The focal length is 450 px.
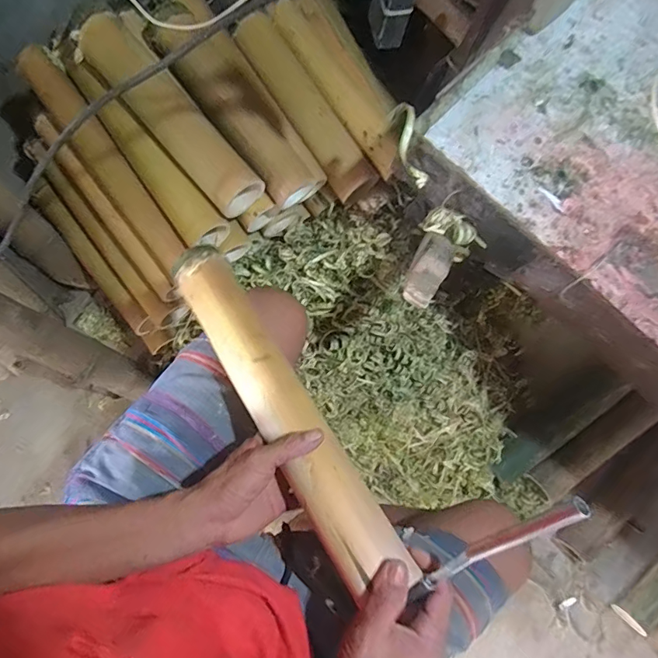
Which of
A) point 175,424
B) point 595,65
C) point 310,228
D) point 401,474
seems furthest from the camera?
point 401,474

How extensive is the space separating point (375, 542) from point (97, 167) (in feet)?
2.234

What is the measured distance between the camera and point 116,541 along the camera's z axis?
36.0cm

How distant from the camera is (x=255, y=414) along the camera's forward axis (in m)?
0.442

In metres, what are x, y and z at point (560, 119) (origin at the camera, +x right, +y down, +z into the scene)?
(0.264, -0.241, 0.528)

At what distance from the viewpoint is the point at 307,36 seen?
2.514 feet

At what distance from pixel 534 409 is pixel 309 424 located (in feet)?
2.477

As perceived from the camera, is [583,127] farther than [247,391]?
Yes

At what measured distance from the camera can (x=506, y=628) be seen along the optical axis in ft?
3.089

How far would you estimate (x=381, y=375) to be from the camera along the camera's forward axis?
788 mm

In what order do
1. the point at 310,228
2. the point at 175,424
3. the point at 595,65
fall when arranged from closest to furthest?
the point at 175,424
the point at 595,65
the point at 310,228

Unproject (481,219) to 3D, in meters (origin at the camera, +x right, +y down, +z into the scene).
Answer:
(0.182, -0.133, 0.553)

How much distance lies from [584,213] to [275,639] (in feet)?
1.753

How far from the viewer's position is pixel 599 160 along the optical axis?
52.0 cm

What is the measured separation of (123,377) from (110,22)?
61.8 centimetres

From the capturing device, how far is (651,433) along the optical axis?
0.932 meters

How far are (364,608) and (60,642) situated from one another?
23.2 cm

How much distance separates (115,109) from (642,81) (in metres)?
0.692

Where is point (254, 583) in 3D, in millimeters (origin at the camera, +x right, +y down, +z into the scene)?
(-73, 245, 437)

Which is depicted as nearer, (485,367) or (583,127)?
(583,127)

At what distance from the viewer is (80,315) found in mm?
898

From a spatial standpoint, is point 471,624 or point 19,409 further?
point 19,409

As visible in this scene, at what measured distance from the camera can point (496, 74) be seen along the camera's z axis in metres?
0.535
